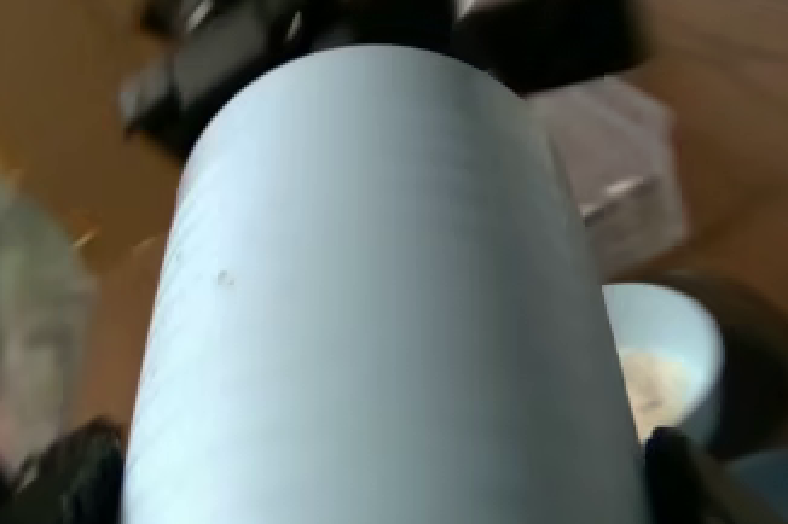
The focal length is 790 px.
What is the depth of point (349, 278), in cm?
8.4
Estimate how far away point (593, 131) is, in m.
0.57
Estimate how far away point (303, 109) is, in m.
0.11
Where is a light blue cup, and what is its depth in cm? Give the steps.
Position in the image: (658, 322)
Edges: (625, 282), (719, 402)
Apparent size = √((719 − 625)² + (402 − 282)²) = 152 px
Physical size ≈ 8.5 cm
Distance = focal length × physical size ÷ apparent size = 790 × 8.5 ÷ 152 = 44.2 cm
